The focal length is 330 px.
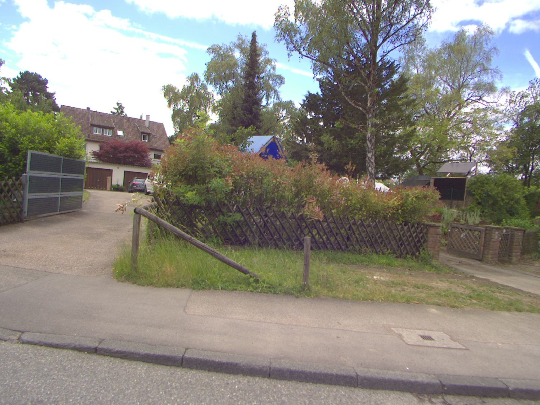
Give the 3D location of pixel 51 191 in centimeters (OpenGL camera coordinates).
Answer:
(-657, 32, -1009)

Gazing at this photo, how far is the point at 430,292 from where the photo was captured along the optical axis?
248 inches

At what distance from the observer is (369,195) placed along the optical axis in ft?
30.0

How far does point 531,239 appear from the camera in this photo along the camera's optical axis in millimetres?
13113

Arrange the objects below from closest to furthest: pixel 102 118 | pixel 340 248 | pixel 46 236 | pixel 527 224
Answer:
pixel 46 236 → pixel 340 248 → pixel 527 224 → pixel 102 118

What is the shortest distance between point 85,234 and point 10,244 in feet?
5.88

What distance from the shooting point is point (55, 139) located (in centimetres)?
1028

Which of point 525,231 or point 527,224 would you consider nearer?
point 525,231

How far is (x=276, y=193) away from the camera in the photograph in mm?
7901

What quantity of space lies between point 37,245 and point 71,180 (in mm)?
5320

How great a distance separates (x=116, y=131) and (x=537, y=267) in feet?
168

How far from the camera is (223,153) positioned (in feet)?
24.8

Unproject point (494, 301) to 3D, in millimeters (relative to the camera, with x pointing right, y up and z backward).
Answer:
(4263, -1809, -6232)

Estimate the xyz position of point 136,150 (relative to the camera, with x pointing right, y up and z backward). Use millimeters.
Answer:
(-17138, 6372, -43049)

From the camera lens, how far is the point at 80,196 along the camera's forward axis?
455 inches

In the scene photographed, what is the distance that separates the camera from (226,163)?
7.46 metres

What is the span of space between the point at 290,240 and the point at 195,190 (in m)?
2.49

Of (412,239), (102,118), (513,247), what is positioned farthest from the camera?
(102,118)

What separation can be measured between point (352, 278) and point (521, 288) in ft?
16.7

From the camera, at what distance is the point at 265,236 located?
301 inches

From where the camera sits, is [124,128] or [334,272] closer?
[334,272]

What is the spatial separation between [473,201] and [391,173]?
4569 millimetres

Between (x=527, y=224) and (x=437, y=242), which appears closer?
(x=437, y=242)
